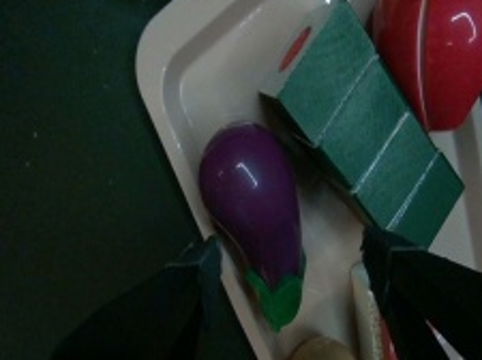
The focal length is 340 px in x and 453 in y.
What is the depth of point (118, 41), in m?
0.15
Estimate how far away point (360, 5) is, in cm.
16.7
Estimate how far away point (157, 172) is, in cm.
16.1
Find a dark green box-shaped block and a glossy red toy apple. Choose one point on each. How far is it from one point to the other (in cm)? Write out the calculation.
Dark green box-shaped block: pixel (365, 127), depth ≈ 14.1 cm
Glossy red toy apple: pixel (446, 31), depth ≈ 13.2 cm
Difference across the image ≈ 4.1 cm
Depth difference = 14.1 − 13.2 = 0.9 cm
Distance = √(difference across the image² + depth difference²) = √(4.1² + 0.9²) = 4.2 cm
